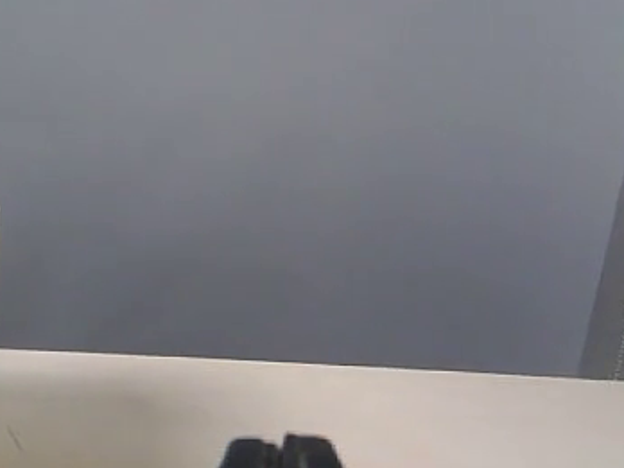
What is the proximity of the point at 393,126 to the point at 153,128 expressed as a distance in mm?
238

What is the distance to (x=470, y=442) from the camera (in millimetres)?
607

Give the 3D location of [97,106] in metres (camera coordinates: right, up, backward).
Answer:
(-0.209, 0.124, -0.862)

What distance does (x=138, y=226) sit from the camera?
35.47 inches

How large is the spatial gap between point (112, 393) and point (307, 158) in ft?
1.177

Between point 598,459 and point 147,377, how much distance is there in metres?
0.321

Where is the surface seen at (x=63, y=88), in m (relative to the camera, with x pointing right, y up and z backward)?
(-0.240, 0.140, -0.854)

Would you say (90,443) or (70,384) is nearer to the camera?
(90,443)

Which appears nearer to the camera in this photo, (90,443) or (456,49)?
(90,443)

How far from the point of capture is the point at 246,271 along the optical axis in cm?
92.4

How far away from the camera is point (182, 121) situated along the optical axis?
2.858 feet

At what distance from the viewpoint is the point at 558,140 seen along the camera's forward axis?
0.904 meters

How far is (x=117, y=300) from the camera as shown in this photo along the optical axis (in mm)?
924

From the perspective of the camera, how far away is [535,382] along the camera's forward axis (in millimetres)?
710

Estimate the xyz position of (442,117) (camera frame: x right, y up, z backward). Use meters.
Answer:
(0.129, 0.116, -0.888)

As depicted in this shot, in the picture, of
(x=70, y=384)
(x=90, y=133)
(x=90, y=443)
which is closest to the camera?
(x=90, y=443)

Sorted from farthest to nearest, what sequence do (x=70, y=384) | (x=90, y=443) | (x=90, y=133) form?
(x=90, y=133)
(x=70, y=384)
(x=90, y=443)

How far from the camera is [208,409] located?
0.610m

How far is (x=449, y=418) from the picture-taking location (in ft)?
2.084

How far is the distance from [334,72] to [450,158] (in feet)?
0.484

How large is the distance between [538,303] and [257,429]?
463 mm

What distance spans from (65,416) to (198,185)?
0.356 m

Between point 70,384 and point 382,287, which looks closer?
point 70,384
